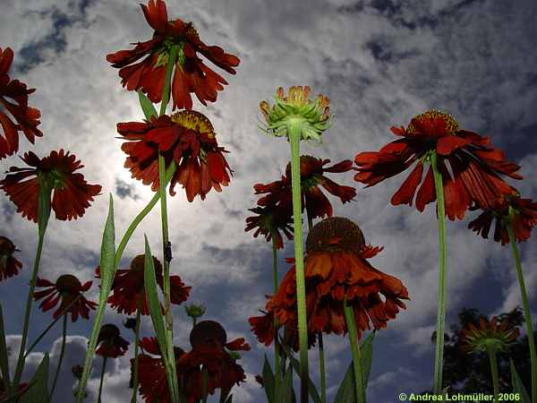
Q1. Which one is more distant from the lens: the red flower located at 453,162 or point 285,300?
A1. the red flower located at 453,162

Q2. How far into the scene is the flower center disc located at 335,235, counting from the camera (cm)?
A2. 26.7 centimetres

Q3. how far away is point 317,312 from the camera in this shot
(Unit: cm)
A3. 26.3 centimetres

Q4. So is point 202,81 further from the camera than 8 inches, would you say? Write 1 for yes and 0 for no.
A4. 1

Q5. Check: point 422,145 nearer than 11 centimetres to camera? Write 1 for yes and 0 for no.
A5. 0

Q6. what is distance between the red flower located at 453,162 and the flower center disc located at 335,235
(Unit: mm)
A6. 52 millimetres

